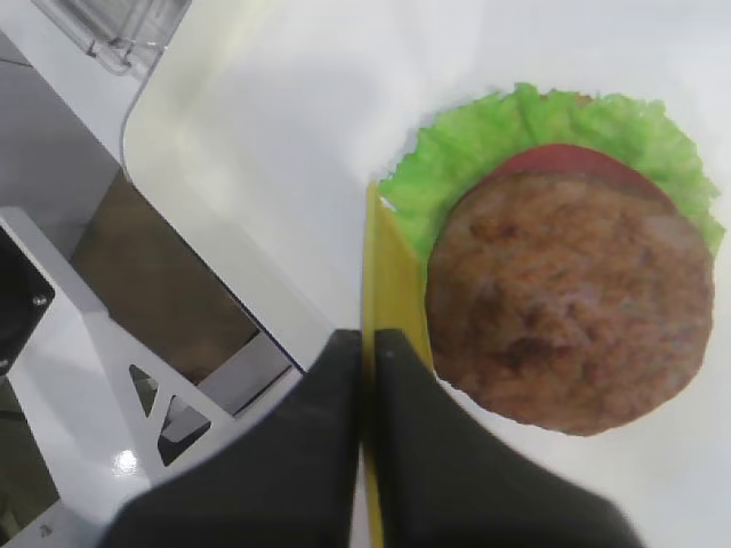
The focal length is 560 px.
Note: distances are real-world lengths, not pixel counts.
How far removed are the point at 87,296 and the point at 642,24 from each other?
39.9 centimetres

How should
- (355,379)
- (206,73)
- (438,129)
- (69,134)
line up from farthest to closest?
(69,134) → (206,73) → (438,129) → (355,379)

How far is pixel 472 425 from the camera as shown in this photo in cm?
7.9

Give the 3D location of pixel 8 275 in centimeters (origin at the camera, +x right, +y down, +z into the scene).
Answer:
(-25.9, 1.4, 40.5)

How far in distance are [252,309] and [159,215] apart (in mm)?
68

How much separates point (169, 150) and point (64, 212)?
1.33 metres

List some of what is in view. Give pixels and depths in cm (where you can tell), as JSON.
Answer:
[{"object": "patty", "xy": [560, 309], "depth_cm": 18.4}, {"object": "cheese", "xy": [391, 268]}]

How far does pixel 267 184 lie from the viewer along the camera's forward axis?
0.27 meters

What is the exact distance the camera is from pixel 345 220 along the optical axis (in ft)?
0.85

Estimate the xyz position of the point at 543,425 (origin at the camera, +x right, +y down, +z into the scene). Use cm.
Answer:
(6.0, 5.8, 19.1)

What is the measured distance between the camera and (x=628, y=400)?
179mm

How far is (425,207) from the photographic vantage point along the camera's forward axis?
22.0 centimetres

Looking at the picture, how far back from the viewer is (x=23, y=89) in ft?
3.59

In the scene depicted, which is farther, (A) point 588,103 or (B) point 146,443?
(B) point 146,443

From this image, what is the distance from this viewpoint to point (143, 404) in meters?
0.49

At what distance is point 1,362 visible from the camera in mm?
432

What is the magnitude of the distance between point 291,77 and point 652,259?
17.4cm

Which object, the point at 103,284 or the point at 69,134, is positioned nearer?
the point at 69,134
